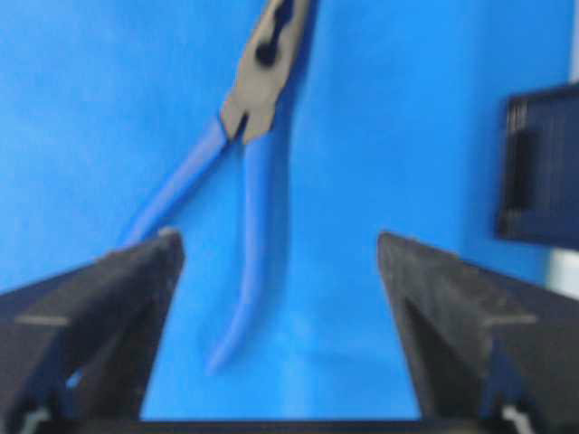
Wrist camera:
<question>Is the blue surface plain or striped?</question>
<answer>Plain.</answer>
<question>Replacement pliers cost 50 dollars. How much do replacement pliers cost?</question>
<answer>50 dollars.</answer>
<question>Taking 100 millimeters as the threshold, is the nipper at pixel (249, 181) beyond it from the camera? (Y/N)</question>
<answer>Y</answer>
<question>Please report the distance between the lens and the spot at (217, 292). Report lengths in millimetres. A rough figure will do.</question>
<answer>approximately 221 millimeters</answer>
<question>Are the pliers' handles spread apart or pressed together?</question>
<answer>Spread apart.</answer>
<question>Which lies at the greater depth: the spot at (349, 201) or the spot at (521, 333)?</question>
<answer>the spot at (349, 201)</answer>
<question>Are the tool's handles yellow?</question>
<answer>No, they're blue.</answer>
